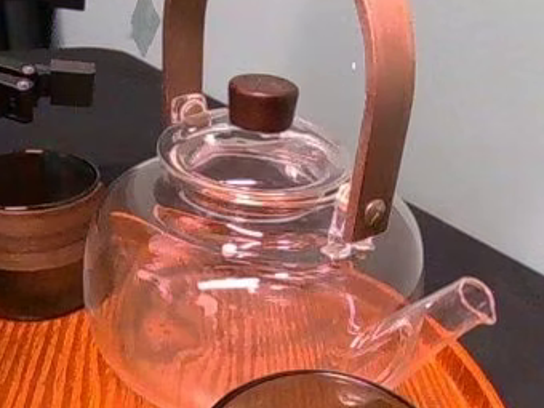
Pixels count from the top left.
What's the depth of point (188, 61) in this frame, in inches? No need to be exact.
12 inches or so.
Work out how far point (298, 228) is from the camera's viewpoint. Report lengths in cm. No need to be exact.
Around 23 centimetres.
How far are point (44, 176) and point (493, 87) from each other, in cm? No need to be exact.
It's about 28 centimetres.
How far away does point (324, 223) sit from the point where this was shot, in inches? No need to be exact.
Around 9 inches.
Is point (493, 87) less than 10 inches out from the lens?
no
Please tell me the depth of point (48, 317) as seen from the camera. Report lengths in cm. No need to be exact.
That's 31 centimetres.
